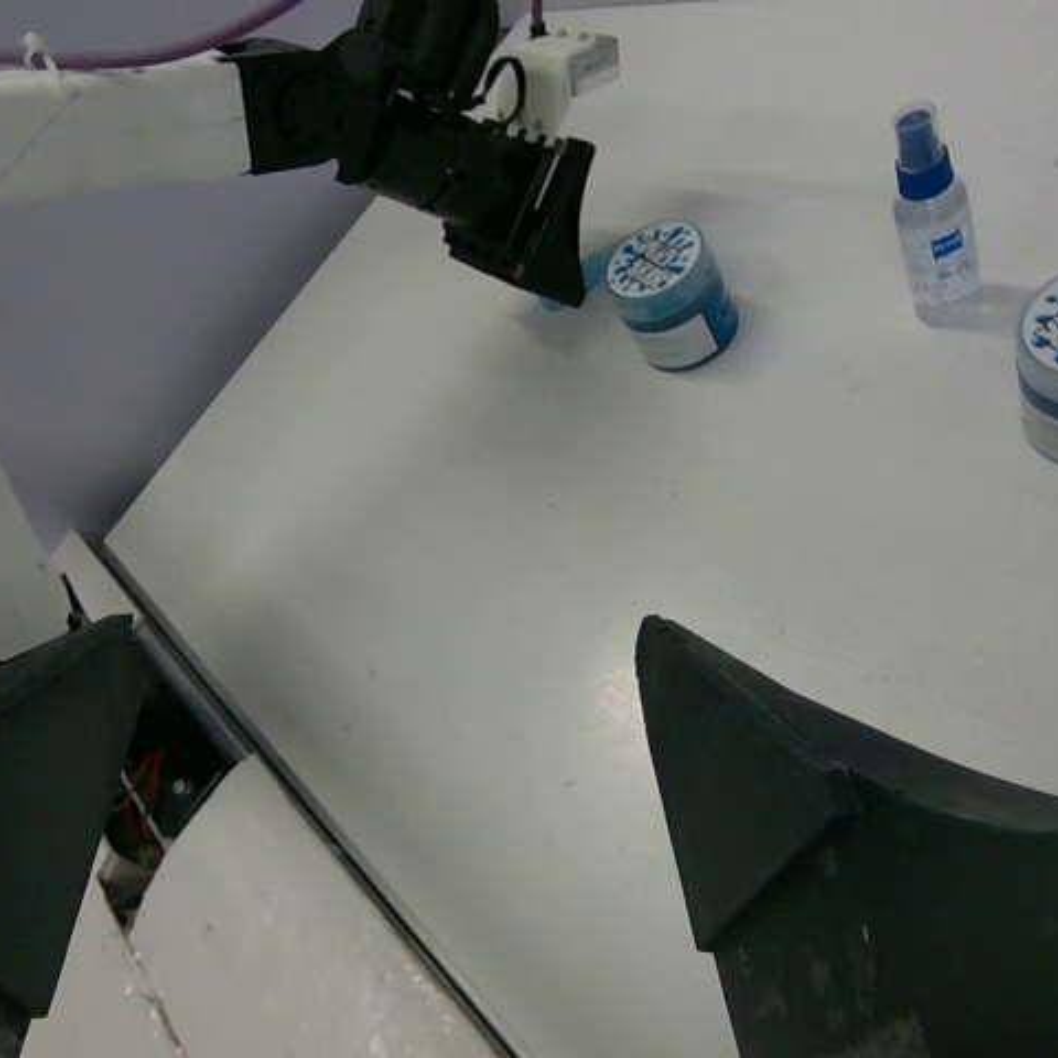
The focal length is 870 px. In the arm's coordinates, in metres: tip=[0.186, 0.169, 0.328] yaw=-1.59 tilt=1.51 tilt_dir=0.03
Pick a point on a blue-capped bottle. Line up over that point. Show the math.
Blue-capped bottle: at (933, 208)
Where the gripper would land: (817, 934)
Gap right in the image ≈ 0.144 m
Gap up in the image ≈ 0.288 m
Image right, in the arm's axes = (cos(yaw), sin(yaw)) = (cos(-1.59), sin(-1.59)) = (-0.019, -1.000)
Image up, in the arm's axes = (-sin(yaw), cos(yaw)) = (1.000, -0.019)
Move = gap right × image right + gap up × image up = 0.144 × (-0.019, -1.000) + 0.288 × (1.000, -0.019) = (0.285, -0.149) m
Target = tip + move = (0.186, 0.169) + (0.285, -0.149) = (0.471, 0.020) m
Length of the move = √(0.285² + (-0.149)²) = 0.322 m
Lined up before the move (within 0.02 m)? 0.322 ≥ 0.02, so no
